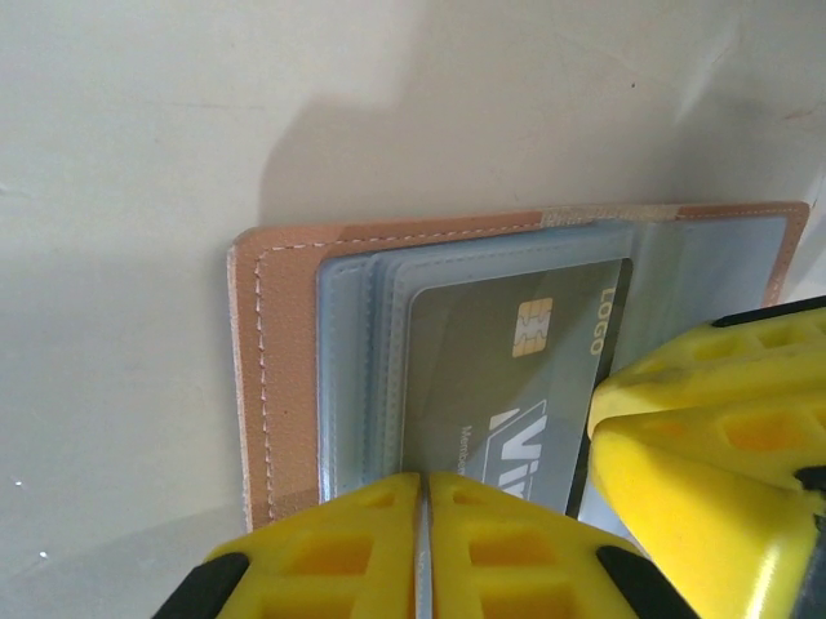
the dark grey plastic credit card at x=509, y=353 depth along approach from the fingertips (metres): 0.012
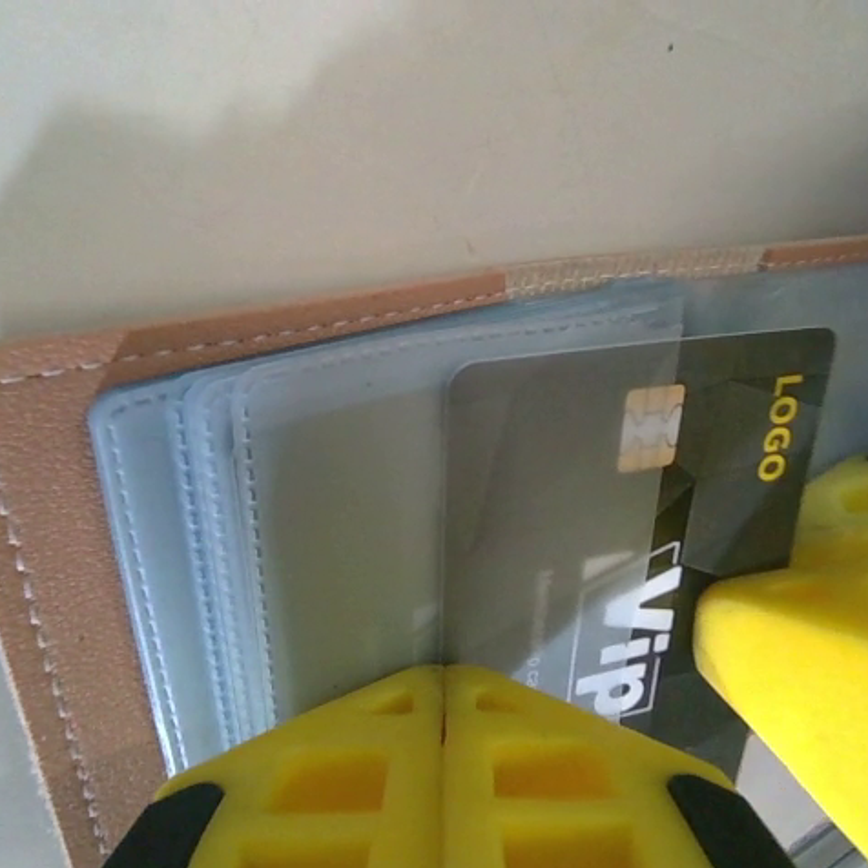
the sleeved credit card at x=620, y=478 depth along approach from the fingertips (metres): 0.009
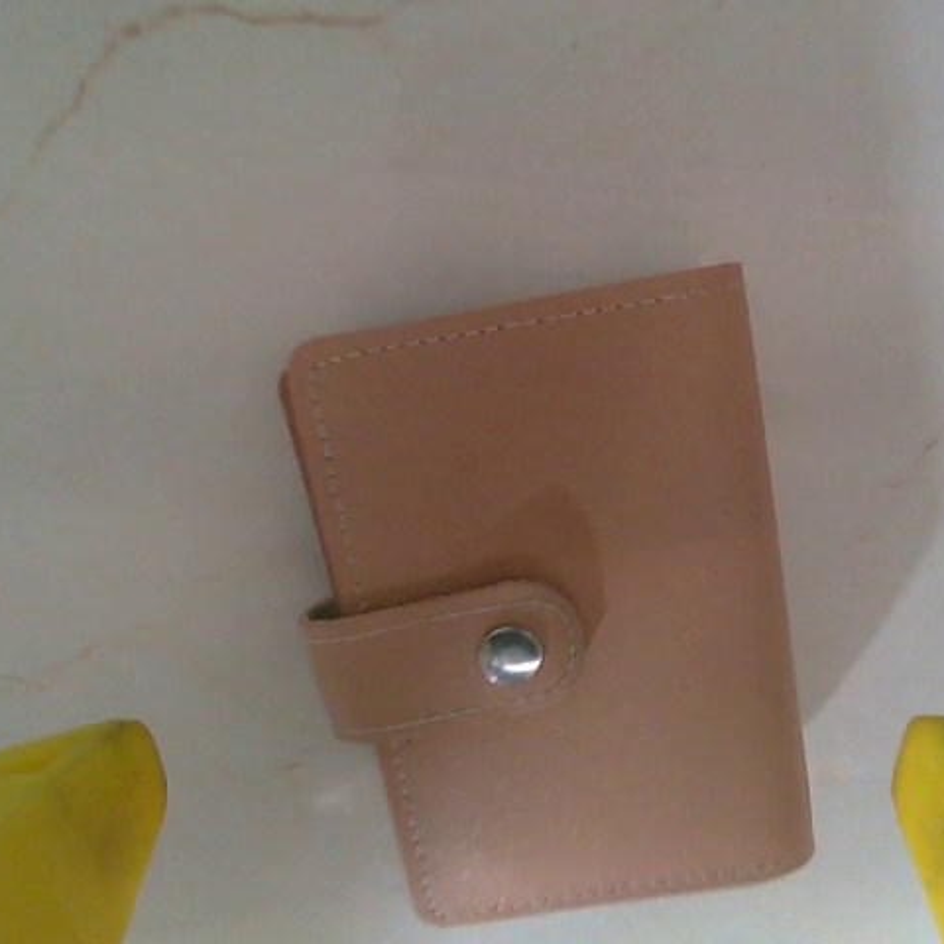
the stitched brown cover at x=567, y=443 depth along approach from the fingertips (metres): 0.039
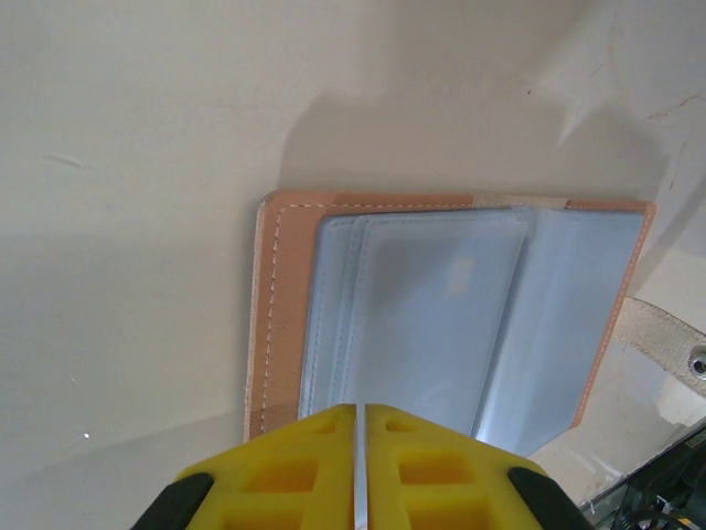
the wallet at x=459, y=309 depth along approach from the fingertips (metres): 0.033
